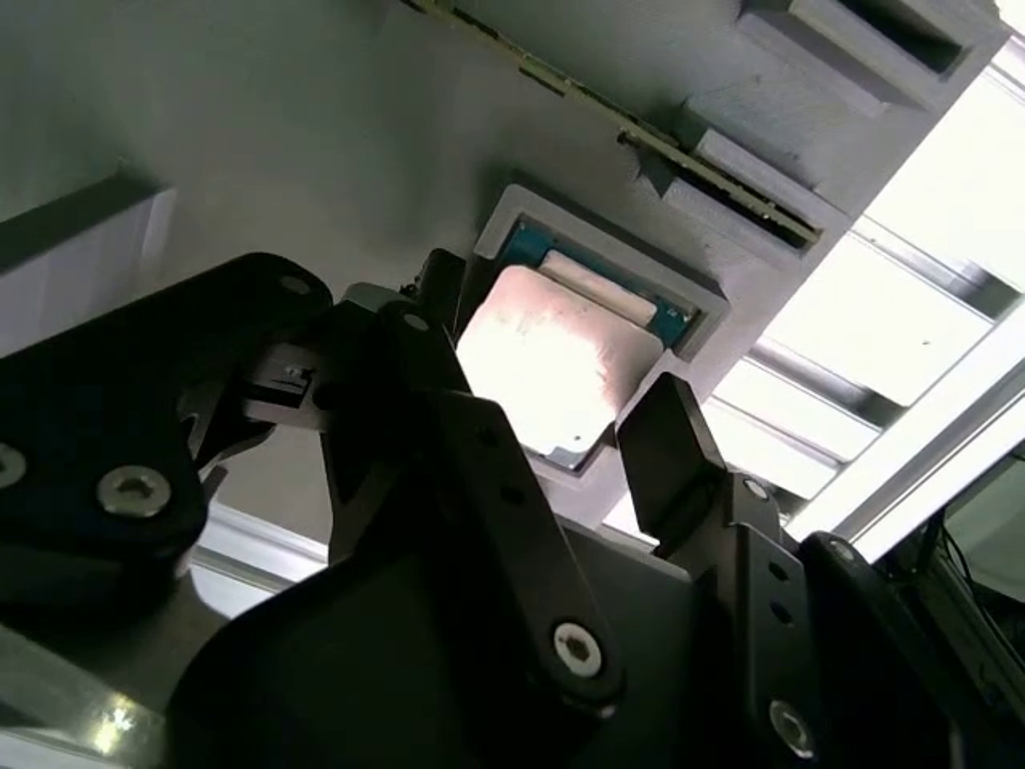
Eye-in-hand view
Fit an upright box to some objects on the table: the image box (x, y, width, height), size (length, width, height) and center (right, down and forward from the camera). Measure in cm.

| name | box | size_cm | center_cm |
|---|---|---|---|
| gray plastic block | [642, 107, 210, 164] | [5.0, 1.5, 2.9] | [5.1, -3.9, 13.3] |

